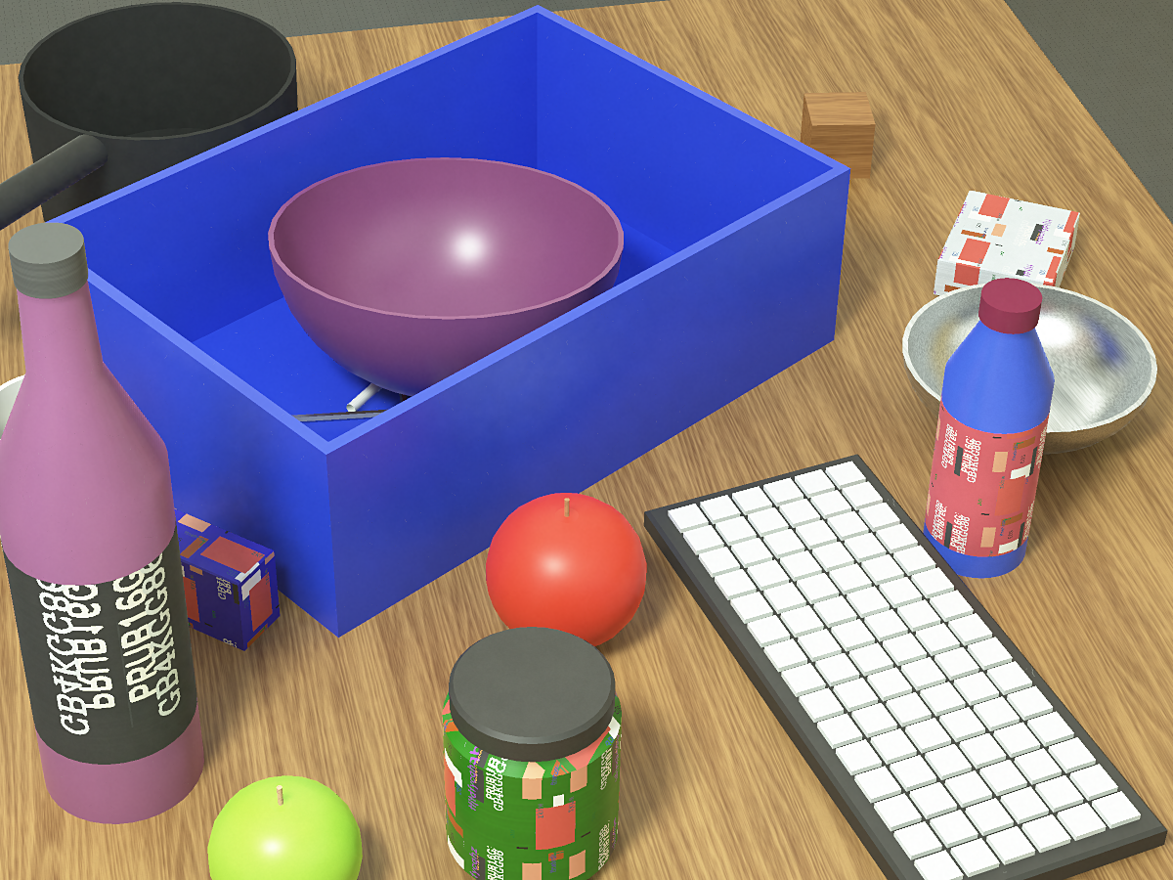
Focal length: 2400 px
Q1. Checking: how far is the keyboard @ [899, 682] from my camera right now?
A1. 46.6 in

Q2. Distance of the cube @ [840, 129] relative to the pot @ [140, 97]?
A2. 18.1 in

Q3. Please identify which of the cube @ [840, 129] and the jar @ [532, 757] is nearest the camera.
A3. the jar

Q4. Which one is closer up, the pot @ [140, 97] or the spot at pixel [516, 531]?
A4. the spot at pixel [516, 531]

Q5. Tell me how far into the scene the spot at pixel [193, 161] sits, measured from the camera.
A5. 53.4 in

